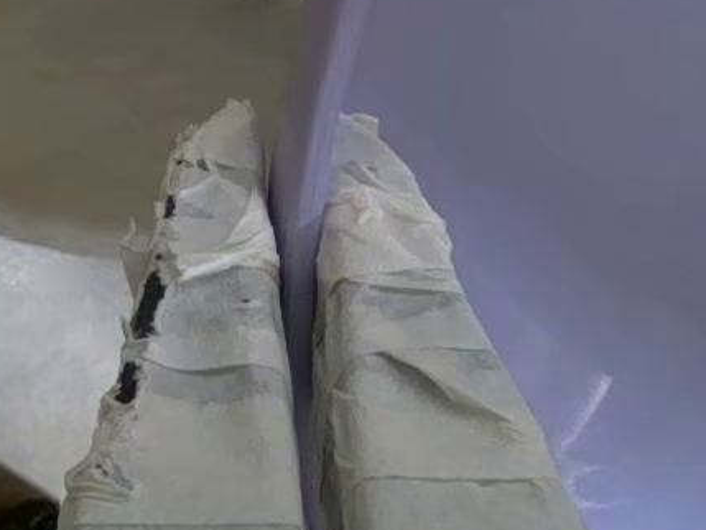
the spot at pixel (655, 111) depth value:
185 mm
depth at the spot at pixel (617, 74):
178 mm
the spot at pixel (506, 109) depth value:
170 mm
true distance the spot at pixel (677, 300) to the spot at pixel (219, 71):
102 mm
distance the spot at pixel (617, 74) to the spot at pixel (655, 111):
11 mm
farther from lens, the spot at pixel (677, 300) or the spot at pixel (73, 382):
the spot at pixel (73, 382)
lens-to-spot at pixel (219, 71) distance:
230 mm
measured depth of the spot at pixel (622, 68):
178 mm
